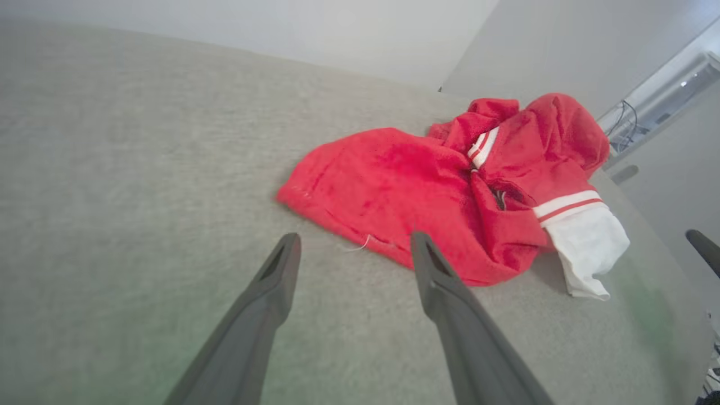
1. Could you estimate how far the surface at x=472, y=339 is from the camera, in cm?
6.3 cm
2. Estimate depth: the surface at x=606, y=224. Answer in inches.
9.0 in
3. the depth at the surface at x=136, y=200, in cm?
13.9 cm
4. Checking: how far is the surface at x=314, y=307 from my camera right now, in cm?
14.2 cm
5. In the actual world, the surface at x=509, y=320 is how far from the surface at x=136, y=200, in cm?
24.0 cm
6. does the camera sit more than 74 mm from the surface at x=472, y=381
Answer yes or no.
no
